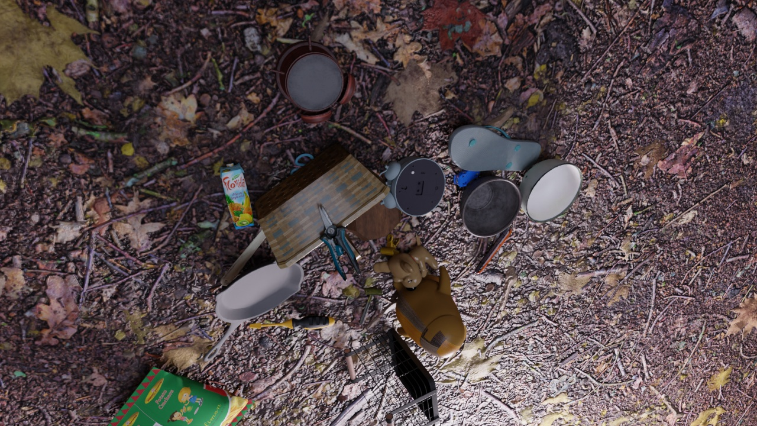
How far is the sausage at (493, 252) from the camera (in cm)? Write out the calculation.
Edge pixels: (510, 227), (476, 272)
Real span ≈ 13.8 cm
Apparent span = sqrt((510 - 476)^2 + (272 - 227)^2) = 56 px
Focal length ≈ 540 px
Depth = focal length * real span / apparent span = 540 * 13.8 / 56 = 133.1 cm
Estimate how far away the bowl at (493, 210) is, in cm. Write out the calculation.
Edge pixels: (489, 176), (489, 237)
Real span ≈ 13.7 cm
Apparent span = 237 - 176 = 61 px
Depth = focal length * real span / apparent span = 540 * 13.7 / 61 = 121.3 cm
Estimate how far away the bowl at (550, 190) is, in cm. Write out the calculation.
Edge pixels: (550, 158), (550, 220)
Real span ≈ 14.0 cm
Apparent span = 220 - 158 = 62 px
Depth = focal length * real span / apparent span = 540 * 14.0 / 62 = 121.9 cm
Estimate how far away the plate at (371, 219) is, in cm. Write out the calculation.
Edge pixels: (358, 238), (396, 208)
Real span ≈ 10.3 cm
Apparent span = sqrt((396 - 358)^2 + (238 - 208)^2) = 48 px
Depth = focal length * real span / apparent span = 540 * 10.3 / 48 = 115.9 cm
